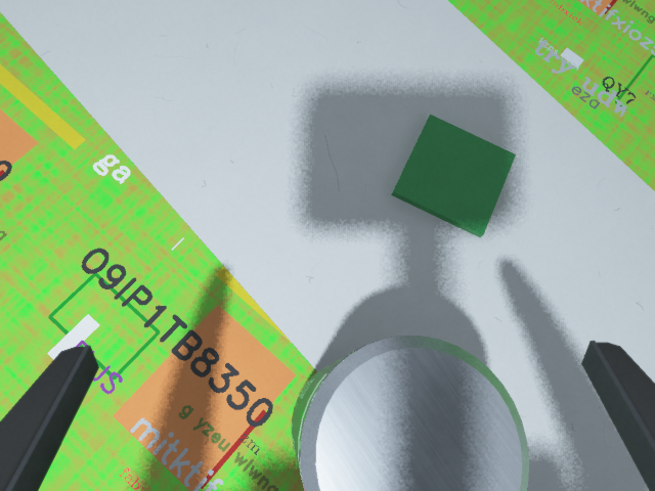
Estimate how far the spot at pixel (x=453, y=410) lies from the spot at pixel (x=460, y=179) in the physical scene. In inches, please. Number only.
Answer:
7.0
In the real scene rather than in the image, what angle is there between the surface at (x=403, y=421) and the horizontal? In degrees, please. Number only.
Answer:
0
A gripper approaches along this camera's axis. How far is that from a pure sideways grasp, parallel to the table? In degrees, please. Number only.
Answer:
73
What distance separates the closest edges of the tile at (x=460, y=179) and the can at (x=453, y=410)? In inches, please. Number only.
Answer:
3.5
